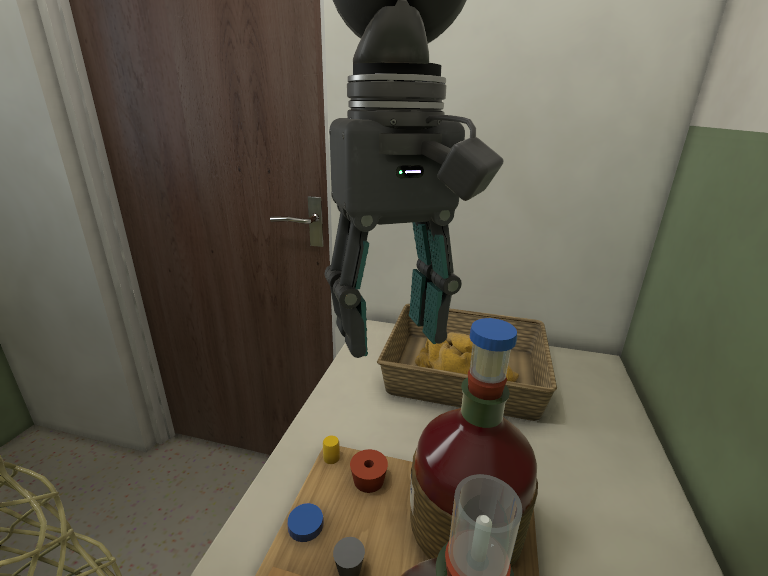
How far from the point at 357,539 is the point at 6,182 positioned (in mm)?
1559

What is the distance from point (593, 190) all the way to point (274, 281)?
0.95m

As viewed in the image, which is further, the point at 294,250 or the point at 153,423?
the point at 153,423

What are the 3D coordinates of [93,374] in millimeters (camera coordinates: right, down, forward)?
(-1118, 333, 1578)

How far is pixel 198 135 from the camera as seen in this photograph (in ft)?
3.95

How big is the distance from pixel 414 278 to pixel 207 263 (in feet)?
3.96

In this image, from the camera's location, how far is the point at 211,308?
57.17 inches

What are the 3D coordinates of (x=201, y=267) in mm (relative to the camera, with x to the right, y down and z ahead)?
(-620, -70, 1392)

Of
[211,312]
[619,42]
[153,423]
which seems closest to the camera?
[619,42]

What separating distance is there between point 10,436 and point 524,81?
7.611 feet

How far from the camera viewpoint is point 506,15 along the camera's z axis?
80.8 centimetres

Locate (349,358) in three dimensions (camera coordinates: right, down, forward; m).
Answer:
(-0.081, 0.166, 0.964)

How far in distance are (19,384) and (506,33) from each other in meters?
2.20

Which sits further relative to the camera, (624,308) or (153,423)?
(153,423)

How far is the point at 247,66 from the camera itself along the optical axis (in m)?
1.09

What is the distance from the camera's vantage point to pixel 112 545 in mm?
1334

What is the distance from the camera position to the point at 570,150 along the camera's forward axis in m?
0.87

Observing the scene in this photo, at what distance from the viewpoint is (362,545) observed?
1.657ft

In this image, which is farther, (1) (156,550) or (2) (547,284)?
(1) (156,550)

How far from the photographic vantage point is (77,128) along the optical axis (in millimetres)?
1226

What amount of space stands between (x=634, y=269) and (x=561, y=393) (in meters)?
0.34

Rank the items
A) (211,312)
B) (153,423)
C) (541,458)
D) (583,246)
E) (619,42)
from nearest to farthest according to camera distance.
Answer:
1. (541,458)
2. (619,42)
3. (583,246)
4. (211,312)
5. (153,423)

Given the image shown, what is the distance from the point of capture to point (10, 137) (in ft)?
4.05
